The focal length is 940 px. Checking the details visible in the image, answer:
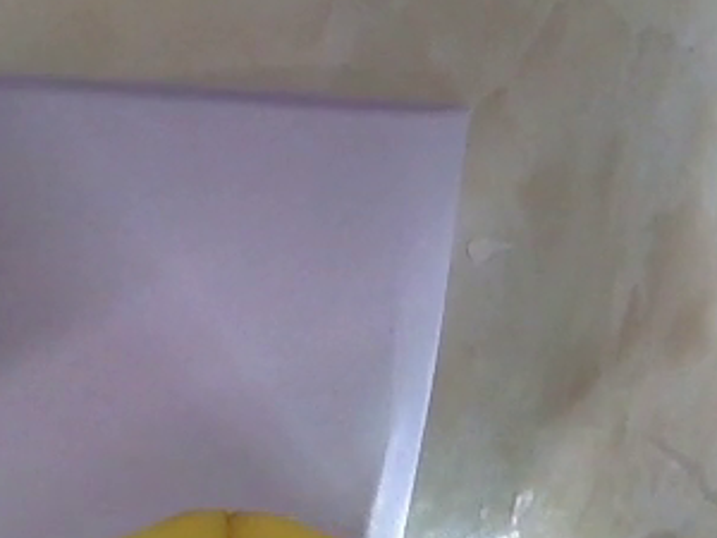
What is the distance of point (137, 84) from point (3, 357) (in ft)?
0.120

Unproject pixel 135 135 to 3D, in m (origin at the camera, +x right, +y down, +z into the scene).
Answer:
(-0.028, -0.017, 0.113)

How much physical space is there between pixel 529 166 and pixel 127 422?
99mm

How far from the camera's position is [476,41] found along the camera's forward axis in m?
0.165

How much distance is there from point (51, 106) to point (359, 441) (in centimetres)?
8.9

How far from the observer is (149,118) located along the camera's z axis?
0.114m

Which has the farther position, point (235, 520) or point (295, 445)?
point (295, 445)

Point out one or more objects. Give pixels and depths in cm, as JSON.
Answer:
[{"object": "sheet", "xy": [187, 283], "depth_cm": 12.7}]

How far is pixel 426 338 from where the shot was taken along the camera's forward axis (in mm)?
177

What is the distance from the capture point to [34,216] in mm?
106

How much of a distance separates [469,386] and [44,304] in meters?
0.104

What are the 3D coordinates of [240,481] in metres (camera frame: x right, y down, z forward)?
(-0.019, 0.033, 0.146)

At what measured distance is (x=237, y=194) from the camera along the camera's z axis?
130mm

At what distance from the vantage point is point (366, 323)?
16.1cm

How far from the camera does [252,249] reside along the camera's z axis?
13.5 centimetres

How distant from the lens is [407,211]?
0.532ft

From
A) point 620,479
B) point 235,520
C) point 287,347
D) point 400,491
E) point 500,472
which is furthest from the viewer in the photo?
point 620,479

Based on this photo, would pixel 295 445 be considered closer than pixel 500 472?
Yes
